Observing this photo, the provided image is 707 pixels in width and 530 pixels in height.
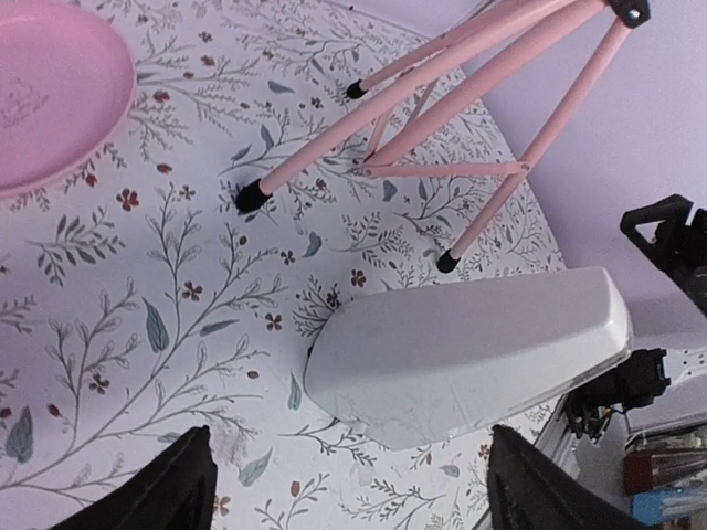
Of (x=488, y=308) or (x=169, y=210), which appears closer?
(x=488, y=308)

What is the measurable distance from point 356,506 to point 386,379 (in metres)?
0.117

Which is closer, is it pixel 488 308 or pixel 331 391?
pixel 488 308

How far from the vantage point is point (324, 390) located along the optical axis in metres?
0.247

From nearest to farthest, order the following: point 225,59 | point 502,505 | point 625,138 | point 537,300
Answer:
point 502,505
point 537,300
point 225,59
point 625,138

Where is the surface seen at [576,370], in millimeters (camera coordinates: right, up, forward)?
(120, -59, 170)

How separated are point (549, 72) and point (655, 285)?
0.491 meters

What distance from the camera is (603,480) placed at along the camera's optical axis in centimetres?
50.0

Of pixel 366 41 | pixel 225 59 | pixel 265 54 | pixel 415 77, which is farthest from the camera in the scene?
pixel 366 41

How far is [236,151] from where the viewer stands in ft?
0.983

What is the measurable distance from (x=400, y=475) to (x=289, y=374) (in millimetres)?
130

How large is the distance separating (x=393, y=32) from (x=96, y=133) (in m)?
0.571

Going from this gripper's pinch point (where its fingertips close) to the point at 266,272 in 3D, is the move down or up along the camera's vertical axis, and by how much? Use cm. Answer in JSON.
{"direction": "up", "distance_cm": 4.3}

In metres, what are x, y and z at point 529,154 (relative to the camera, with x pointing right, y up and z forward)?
(0.147, 0.087, 0.278)

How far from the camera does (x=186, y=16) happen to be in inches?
12.56

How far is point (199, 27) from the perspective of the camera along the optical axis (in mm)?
325

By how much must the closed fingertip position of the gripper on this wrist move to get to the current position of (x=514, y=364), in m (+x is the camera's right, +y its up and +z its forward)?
(0.085, -0.003, 0.086)

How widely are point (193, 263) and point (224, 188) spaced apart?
0.069m

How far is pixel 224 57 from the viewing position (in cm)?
33.0

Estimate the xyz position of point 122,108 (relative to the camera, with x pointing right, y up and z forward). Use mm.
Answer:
(-164, 109, 223)

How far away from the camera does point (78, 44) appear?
0.222 m

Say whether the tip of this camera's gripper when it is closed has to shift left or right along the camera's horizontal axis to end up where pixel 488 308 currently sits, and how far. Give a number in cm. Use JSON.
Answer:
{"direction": "right", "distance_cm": 7.9}

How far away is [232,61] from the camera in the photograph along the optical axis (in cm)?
33.5

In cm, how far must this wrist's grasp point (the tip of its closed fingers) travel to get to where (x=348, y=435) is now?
18.8

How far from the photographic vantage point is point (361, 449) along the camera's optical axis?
264 mm

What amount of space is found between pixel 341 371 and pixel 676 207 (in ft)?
0.987

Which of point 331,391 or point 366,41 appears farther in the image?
point 366,41
